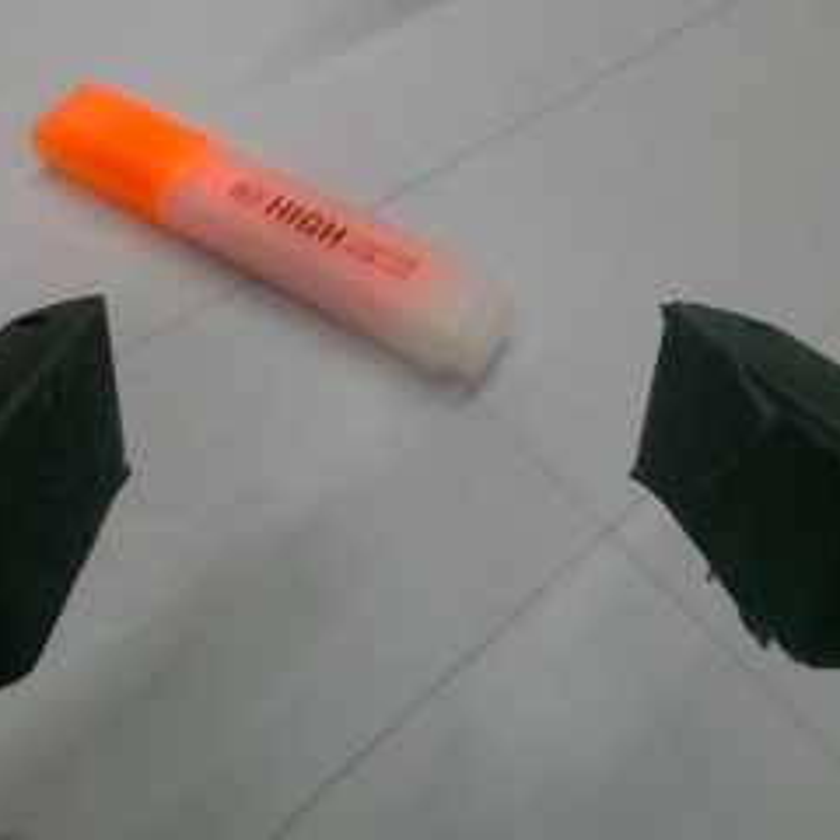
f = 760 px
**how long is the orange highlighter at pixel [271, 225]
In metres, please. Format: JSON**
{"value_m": 0.121}

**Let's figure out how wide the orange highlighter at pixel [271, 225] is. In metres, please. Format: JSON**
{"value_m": 0.023}

